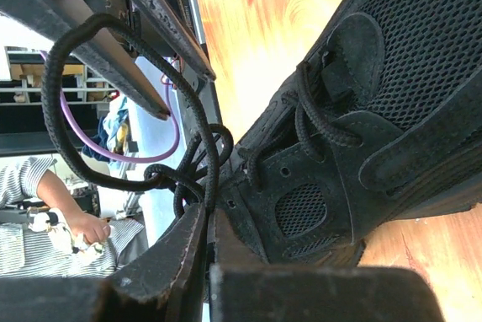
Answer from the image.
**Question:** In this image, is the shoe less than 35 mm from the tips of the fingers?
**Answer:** no

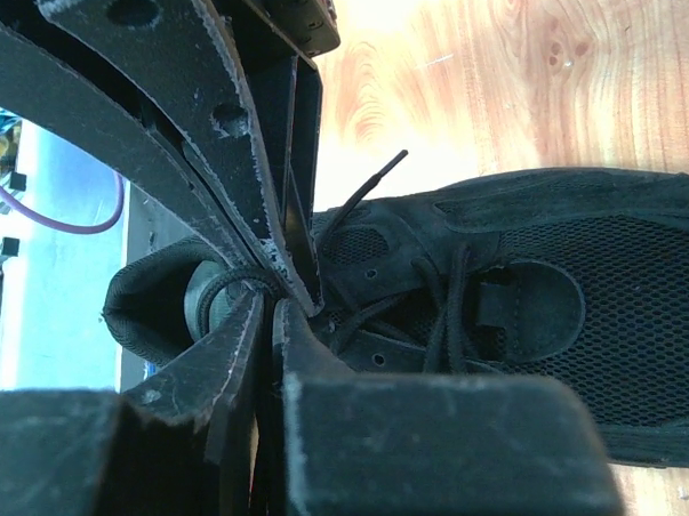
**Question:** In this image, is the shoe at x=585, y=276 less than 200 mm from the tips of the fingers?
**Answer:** yes

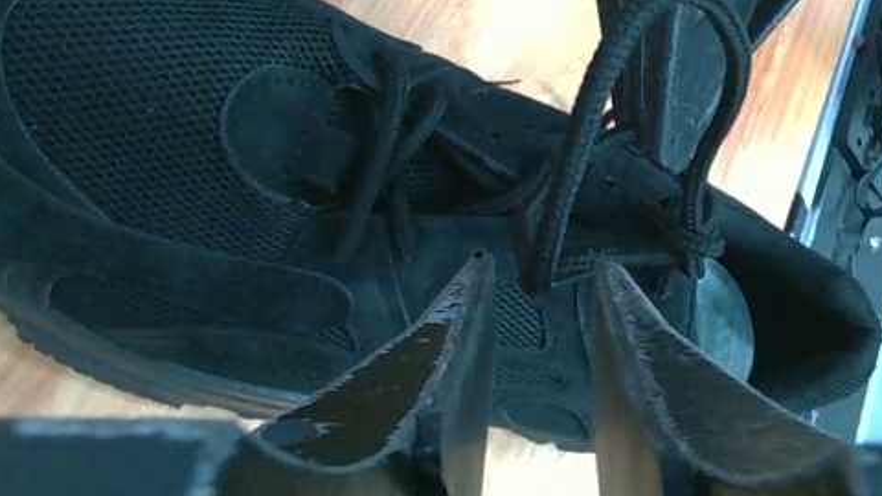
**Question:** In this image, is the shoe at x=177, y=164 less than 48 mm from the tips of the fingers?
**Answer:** no

